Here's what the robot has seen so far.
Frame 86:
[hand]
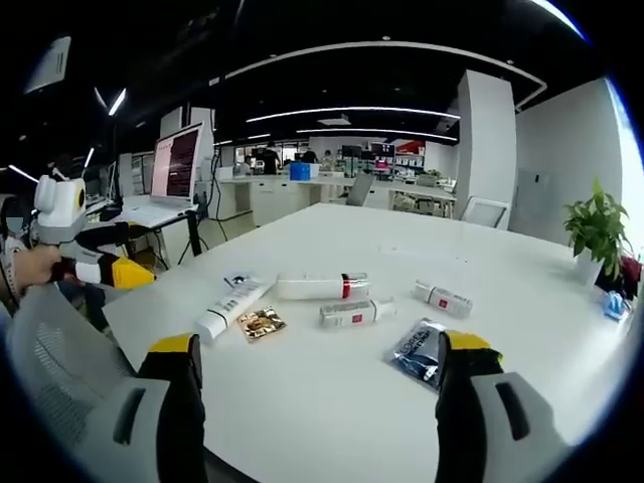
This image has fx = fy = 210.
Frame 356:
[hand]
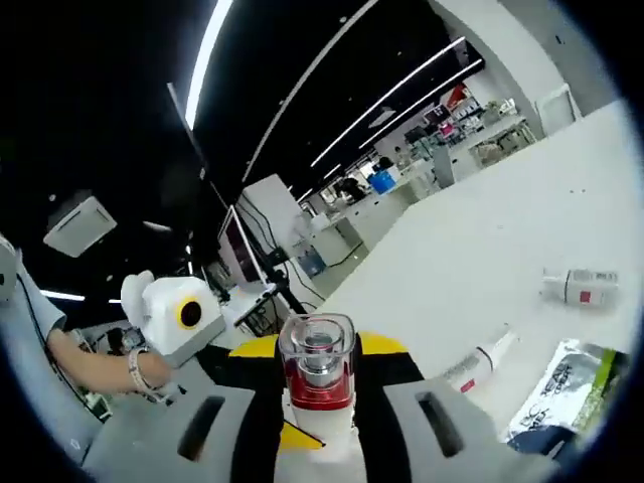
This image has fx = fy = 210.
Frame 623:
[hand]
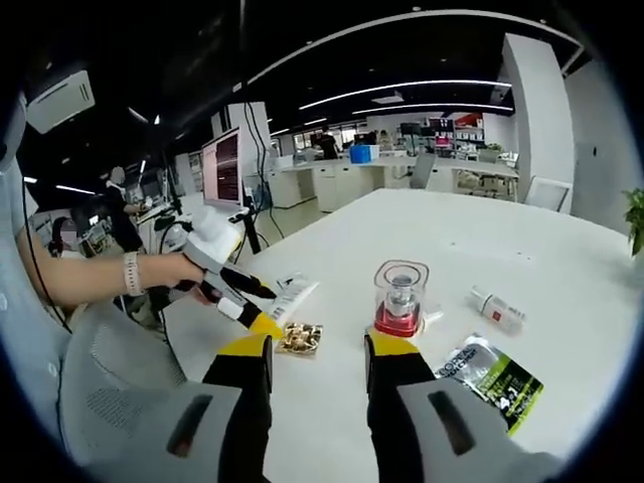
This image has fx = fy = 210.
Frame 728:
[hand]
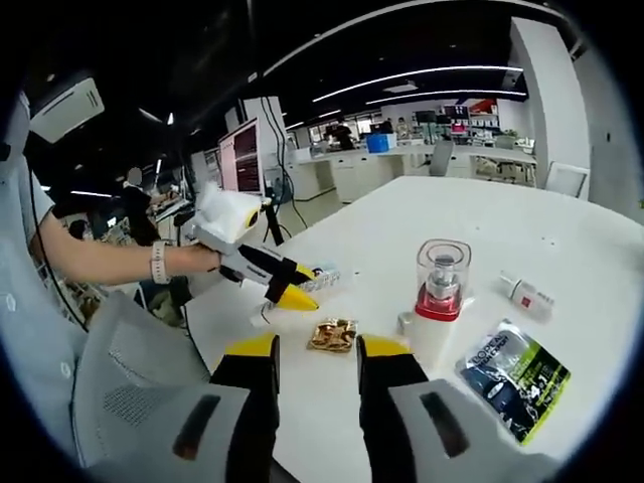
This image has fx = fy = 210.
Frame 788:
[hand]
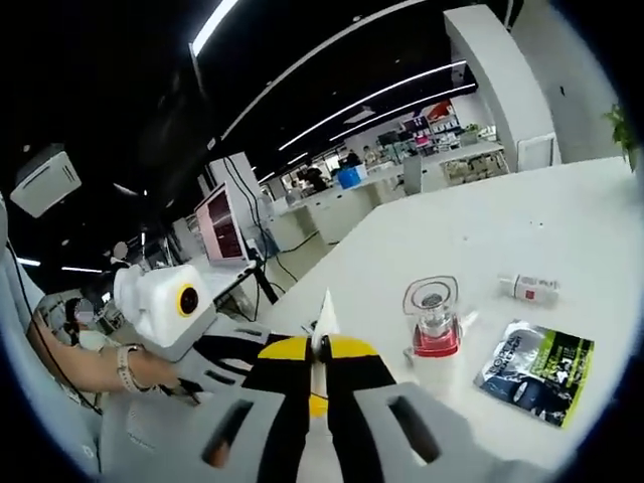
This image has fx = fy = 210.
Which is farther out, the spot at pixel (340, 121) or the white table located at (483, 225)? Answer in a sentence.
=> When the spot at pixel (340, 121) and the white table located at (483, 225) are compared by camera distance, the farther is the spot at pixel (340, 121).
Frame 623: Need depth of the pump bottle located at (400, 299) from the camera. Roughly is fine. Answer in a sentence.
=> The pump bottle located at (400, 299) is at a depth of 0.14 metres.
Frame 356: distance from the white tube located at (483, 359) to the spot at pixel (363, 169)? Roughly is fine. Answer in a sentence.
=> distance from the white tube located at (483, 359) to the spot at pixel (363, 169) is roughly 5.42 metres
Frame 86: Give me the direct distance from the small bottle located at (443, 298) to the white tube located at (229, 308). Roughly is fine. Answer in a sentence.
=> The real-world distance between the small bottle located at (443, 298) and the white tube located at (229, 308) is approximately 0.35 metres.
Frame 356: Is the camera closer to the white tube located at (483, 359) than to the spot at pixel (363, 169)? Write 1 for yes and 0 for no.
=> 1
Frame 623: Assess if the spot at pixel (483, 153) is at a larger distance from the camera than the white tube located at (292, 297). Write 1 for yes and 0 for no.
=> 1
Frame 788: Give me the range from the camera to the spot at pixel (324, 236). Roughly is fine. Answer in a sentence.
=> The scene depth at the spot at pixel (324, 236) is 3.29 metres.
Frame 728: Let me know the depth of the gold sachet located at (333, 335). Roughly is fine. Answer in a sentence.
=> The depth of the gold sachet located at (333, 335) is 0.28 metres.
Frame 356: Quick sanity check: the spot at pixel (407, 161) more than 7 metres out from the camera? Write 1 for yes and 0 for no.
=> 0
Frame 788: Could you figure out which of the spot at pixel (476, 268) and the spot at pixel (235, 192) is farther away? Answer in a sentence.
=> From the camera's viewpoint, the farther of the spot at pixel (476, 268) and the spot at pixel (235, 192) is the spot at pixel (235, 192).
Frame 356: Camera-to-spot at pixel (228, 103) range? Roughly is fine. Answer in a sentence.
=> The camera sees the spot at pixel (228, 103) at a depth of 2.03 metres.
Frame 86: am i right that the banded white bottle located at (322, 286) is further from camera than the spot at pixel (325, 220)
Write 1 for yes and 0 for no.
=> 0
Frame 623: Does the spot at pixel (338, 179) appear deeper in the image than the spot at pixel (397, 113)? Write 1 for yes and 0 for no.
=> 0
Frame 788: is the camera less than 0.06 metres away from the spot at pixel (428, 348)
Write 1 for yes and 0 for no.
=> 0
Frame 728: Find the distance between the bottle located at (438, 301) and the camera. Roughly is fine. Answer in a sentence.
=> Relative to the camera, the bottle located at (438, 301) sits at a depth of 0.13 metres.
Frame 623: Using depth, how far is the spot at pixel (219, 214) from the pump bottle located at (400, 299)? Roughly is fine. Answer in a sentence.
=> The spot at pixel (219, 214) and the pump bottle located at (400, 299) sit about 0.24 metres from each other.
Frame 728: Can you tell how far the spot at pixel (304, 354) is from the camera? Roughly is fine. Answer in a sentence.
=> From where the picture was taken, the spot at pixel (304, 354) is about 0.26 metres away.
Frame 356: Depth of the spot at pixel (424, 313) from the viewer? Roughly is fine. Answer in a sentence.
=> The estimated depth of the spot at pixel (424, 313) from the camera is 0.29 metres.
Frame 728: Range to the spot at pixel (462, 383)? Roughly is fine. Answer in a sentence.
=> The range from the camera to the spot at pixel (462, 383) is 0.16 metres.
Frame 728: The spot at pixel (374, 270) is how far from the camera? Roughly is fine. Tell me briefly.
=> The spot at pixel (374, 270) sits 0.40 metres from the camera.
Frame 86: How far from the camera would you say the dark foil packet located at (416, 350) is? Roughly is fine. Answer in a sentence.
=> Along the camera's viewing axis, the dark foil packet located at (416, 350) is 0.24 metres out.
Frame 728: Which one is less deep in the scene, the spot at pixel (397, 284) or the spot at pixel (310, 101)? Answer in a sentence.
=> Of the two, the spot at pixel (397, 284) and the spot at pixel (310, 101), the one nearest the camera is the spot at pixel (397, 284).
